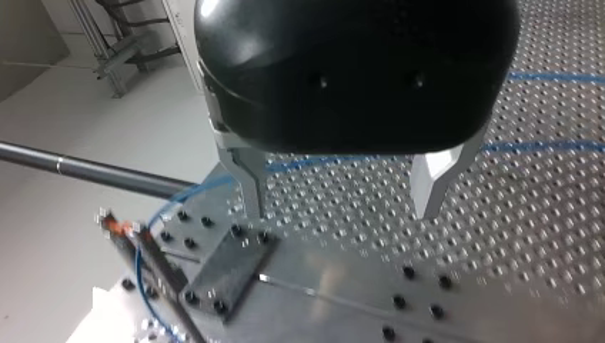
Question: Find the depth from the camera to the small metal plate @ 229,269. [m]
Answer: 0.400

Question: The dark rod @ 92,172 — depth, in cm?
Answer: 60.0

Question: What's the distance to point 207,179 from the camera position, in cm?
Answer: 50.7

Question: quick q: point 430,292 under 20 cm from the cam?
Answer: No.

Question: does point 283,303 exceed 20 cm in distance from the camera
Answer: Yes.

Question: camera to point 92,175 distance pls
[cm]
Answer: 60.0

